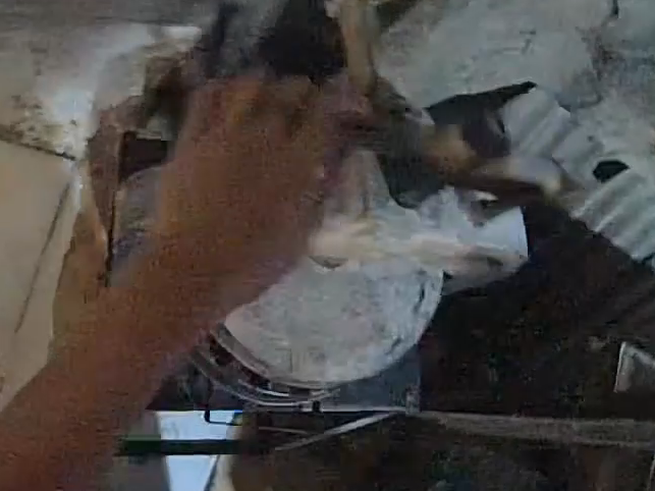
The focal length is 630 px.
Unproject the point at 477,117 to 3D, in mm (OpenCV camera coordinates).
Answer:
(352, -299, 1410)

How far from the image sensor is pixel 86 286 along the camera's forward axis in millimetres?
558

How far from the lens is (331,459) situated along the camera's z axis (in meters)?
1.353

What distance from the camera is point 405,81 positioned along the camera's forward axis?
1410mm

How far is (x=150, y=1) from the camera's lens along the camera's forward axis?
62.3cm

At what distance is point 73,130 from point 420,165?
0.337m

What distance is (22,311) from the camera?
529 mm

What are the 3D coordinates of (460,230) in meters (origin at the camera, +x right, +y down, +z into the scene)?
(0.123, -0.016, 0.571)

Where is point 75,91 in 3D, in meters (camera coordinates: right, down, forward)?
(-0.247, -0.164, 0.591)

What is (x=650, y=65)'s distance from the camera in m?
1.102

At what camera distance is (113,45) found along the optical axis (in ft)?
2.011

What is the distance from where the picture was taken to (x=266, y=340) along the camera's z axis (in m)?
0.614

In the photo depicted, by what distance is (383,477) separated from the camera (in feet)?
4.206
